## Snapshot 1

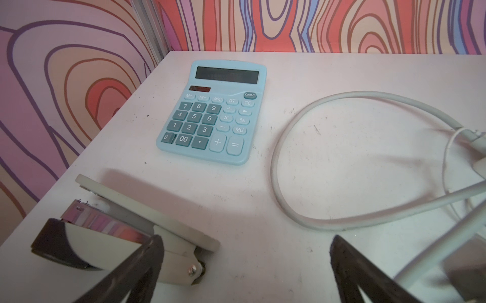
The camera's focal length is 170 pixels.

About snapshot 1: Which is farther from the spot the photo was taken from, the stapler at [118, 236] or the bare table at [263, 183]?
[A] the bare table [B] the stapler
A
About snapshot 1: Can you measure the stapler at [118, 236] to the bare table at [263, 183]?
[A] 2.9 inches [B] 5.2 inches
B
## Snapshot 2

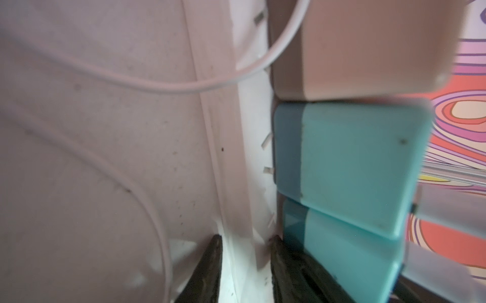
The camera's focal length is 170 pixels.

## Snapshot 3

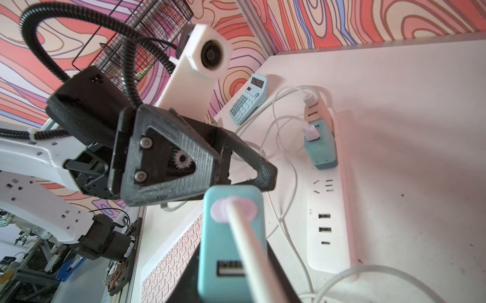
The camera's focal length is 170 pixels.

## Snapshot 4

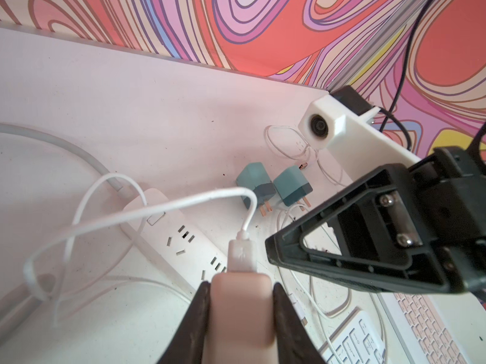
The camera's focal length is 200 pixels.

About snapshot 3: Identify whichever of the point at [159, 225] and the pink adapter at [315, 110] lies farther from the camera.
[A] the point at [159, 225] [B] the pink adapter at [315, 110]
A
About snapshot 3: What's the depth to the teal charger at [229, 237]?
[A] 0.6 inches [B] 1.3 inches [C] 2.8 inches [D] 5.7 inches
C
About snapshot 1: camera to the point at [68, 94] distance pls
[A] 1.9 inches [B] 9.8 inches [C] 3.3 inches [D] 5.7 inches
B
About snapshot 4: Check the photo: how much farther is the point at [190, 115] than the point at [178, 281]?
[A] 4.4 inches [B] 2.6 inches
A
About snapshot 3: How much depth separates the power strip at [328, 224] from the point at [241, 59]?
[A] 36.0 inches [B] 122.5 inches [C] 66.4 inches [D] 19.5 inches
D
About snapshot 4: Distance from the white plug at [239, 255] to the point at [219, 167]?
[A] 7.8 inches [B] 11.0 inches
A
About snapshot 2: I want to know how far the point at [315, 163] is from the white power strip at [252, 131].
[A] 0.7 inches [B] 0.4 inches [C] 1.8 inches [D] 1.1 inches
D
